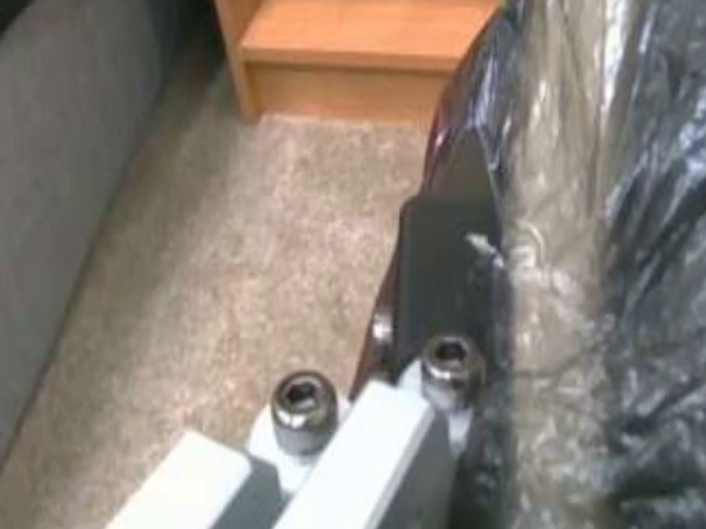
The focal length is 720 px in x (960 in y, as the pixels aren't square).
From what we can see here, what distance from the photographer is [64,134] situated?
52.5cm

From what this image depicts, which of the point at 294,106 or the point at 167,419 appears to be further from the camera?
the point at 294,106

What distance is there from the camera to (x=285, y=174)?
1.961ft

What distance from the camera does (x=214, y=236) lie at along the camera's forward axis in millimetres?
570

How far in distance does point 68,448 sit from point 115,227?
155mm

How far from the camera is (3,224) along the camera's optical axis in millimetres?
471

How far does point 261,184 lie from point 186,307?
0.349 ft

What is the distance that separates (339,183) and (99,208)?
7.48 inches

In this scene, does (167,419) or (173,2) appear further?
(173,2)

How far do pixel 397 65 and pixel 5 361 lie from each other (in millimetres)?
330

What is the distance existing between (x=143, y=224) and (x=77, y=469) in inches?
6.65

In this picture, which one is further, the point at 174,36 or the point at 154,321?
the point at 174,36

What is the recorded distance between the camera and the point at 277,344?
0.497 metres

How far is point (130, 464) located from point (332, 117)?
279 mm

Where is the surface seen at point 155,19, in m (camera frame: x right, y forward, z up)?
(-0.174, 0.635, 0.164)

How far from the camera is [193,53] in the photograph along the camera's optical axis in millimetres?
702

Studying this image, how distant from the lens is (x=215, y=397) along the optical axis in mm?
482

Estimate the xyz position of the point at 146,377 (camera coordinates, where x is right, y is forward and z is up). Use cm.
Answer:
(-14.0, 50.6, -5.8)

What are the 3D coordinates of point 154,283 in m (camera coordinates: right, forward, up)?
(-0.149, 0.555, -0.010)

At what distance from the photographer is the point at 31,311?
0.504 metres

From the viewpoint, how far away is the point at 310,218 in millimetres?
560
